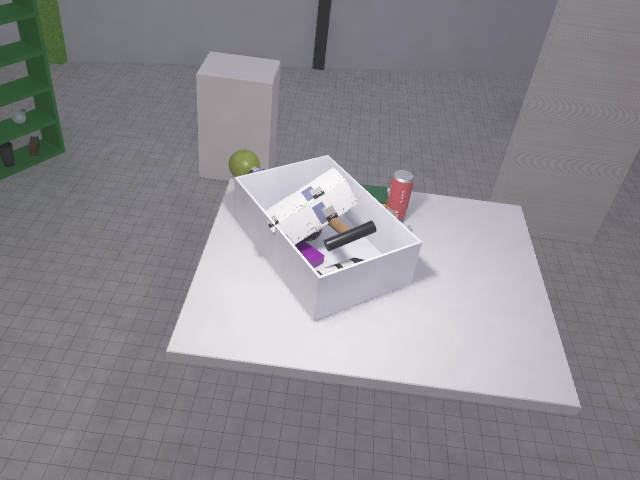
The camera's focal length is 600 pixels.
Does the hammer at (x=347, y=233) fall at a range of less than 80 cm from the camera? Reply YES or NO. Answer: NO
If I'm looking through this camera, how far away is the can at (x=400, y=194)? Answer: 146 cm
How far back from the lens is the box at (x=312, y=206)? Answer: 128 cm
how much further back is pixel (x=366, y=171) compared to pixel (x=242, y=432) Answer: 122 cm
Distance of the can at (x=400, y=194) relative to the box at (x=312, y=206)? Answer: 28 cm
